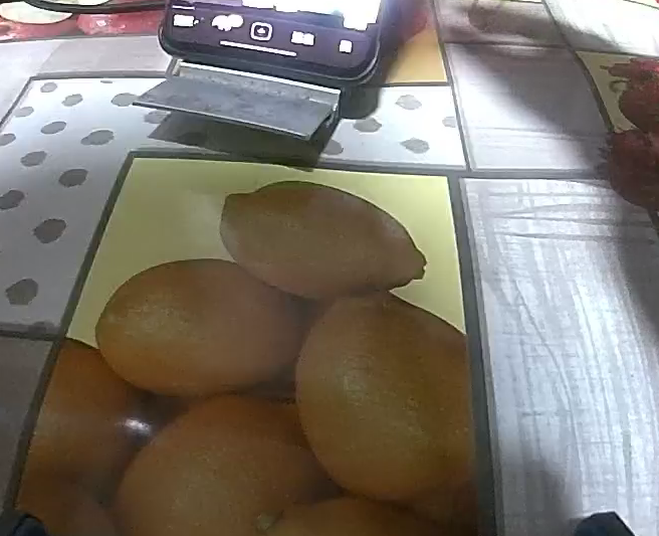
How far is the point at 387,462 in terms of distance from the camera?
121 millimetres

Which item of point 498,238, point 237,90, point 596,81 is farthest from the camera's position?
point 596,81

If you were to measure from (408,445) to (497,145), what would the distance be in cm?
11.0

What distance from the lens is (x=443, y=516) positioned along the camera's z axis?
0.11 metres

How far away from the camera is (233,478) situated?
4.61 inches

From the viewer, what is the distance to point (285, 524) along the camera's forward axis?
4.37 inches

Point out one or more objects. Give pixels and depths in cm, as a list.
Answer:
- fruit-print counter (600, 361): 13.5 cm

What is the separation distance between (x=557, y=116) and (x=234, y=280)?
128 mm

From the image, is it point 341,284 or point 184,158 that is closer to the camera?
point 341,284

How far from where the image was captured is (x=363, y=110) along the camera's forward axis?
207 millimetres

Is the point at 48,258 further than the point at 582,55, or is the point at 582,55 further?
the point at 582,55

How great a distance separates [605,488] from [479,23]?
206 millimetres

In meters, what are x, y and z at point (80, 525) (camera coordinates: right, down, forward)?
(-0.049, 0.050, 0.108)

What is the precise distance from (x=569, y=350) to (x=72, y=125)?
0.17 meters

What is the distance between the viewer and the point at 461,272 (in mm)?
157

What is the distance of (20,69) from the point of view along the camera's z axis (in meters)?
0.22

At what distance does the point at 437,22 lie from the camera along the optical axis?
253 millimetres

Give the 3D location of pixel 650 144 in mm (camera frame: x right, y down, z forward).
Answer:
(110, -45, 191)
